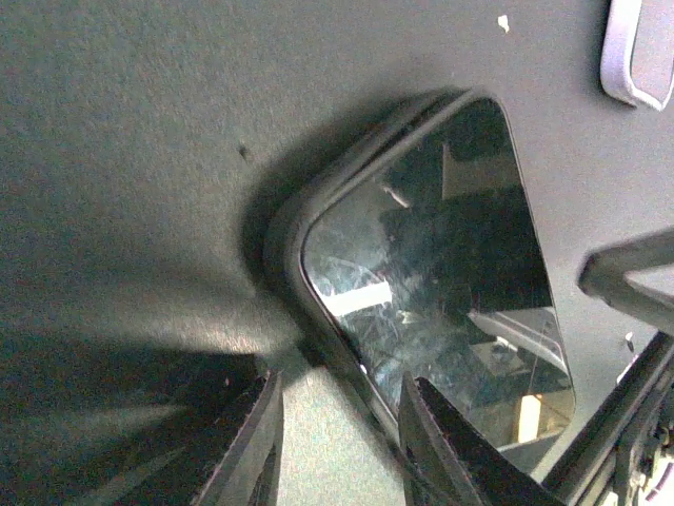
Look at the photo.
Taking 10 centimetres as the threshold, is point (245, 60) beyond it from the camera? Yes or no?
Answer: No
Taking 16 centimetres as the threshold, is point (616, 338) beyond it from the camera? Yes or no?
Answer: Yes
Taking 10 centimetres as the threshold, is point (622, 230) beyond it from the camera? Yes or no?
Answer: Yes
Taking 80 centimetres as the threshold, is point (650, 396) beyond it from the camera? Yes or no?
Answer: No
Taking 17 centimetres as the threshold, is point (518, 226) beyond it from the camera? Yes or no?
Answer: No
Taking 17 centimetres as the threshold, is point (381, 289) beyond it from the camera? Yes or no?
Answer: No
